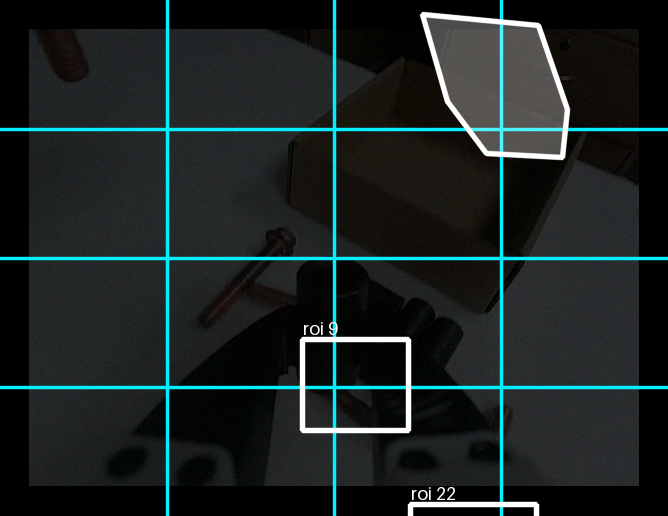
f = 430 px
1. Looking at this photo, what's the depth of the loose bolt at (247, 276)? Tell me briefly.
Depth: 249 mm.
